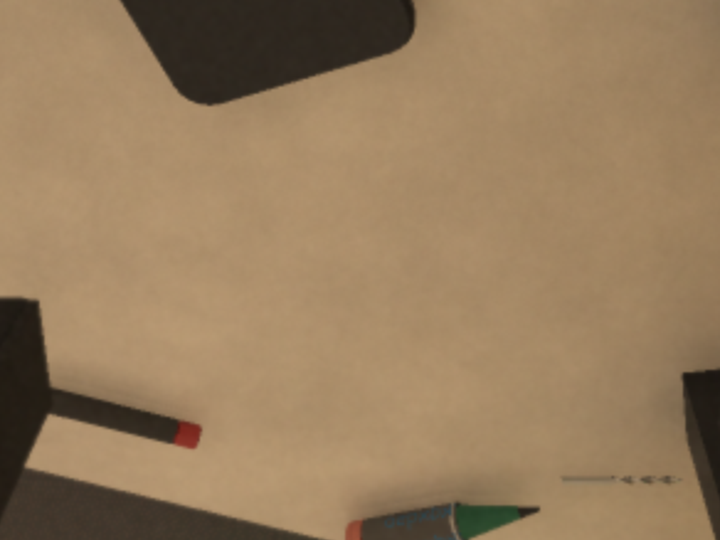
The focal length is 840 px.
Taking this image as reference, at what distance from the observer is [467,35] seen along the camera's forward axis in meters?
0.224

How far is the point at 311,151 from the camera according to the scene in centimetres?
25.7

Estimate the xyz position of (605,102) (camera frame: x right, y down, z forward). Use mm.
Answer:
(70, -48, 239)

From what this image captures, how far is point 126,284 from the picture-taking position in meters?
0.308

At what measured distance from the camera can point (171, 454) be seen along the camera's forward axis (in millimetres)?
397

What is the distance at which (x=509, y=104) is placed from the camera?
0.241 m

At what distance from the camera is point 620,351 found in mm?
325

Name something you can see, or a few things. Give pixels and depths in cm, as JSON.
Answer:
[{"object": "pen", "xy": [124, 420], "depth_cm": 36.1}, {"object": "marker", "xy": [427, 528], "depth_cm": 40.7}]

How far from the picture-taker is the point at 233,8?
21.1 centimetres

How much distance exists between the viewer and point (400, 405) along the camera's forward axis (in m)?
0.358

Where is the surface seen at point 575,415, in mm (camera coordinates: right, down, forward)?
(87, 58, 357)
